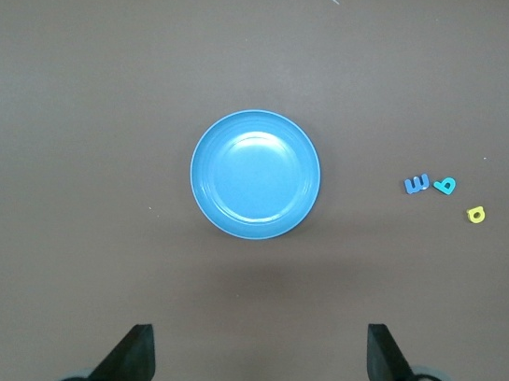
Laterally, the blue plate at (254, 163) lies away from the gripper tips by 3.8 centimeters to the left.
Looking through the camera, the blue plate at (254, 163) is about 56.2 centimeters away.
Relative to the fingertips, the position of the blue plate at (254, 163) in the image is higher.
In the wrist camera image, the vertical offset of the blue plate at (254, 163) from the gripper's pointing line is 7.6 centimeters up.
